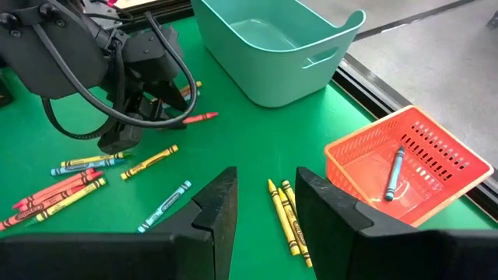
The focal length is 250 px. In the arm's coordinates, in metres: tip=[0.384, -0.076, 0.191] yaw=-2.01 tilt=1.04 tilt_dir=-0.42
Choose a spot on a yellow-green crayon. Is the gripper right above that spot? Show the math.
Yellow-green crayon: pixel (285, 205)
Spot straight below the gripper: (261, 274)
Error right in the picture: about 0.031 m
Error up in the picture: about 0.072 m
Picture right, in the arm's axes = (cos(yaw), sin(yaw)) = (cos(-2.01), sin(-2.01)) = (-0.425, -0.905)
Picture up, in the arm's axes = (-sin(yaw), cos(yaw)) = (0.905, -0.425)
Move = error right * picture right + error up * picture up = 0.031 * (-0.425, -0.905) + 0.072 * (0.905, -0.425) = (0.052, -0.059) m
New position = tip + move = (0.384, -0.076) + (0.052, -0.059) = (0.436, -0.135) m
Length of the move = sqrt(0.052^2 + (-0.059)^2) = 0.079 m
Lined up (within 0.02 m)? 0.079 >= 0.02, so no
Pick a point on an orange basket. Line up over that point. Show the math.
Orange basket: pixel (443, 168)
Spot straight below the gripper: (261, 274)
Error right in the picture: about 0.231 m
Error up in the picture: about 0.115 m
Picture right, in the arm's axes = (cos(yaw), sin(yaw)) = (cos(-2.01), sin(-2.01)) = (-0.425, -0.905)
Picture up, in the arm's axes = (-sin(yaw), cos(yaw)) = (0.905, -0.425)
Move = error right * picture right + error up * picture up = 0.231 * (-0.425, -0.905) + 0.115 * (0.905, -0.425) = (0.006, -0.258) m
New position = tip + move = (0.384, -0.076) + (0.006, -0.258) = (0.390, -0.334) m
Length of the move = sqrt(0.006^2 + (-0.258)^2) = 0.258 m
Lined up before moving (within 0.02 m)? 0.258 >= 0.02, so no
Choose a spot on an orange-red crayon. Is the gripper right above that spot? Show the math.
Orange-red crayon: pixel (206, 116)
Spot straight below the gripper: (261, 274)
Error right in the picture: about -0.077 m
Error up in the picture: about 0.213 m
Picture right, in the arm's axes = (cos(yaw), sin(yaw)) = (cos(-2.01), sin(-2.01)) = (-0.425, -0.905)
Picture up, in the arm's axes = (-sin(yaw), cos(yaw)) = (0.905, -0.425)
Move = error right * picture right + error up * picture up = -0.077 * (-0.425, -0.905) + 0.213 * (0.905, -0.425) = (0.225, -0.021) m
New position = tip + move = (0.384, -0.076) + (0.225, -0.021) = (0.609, -0.097) m
Length of the move = sqrt(0.225^2 + (-0.021)^2) = 0.226 m
Lined up (within 0.02 m)? 0.226 >= 0.02, so no
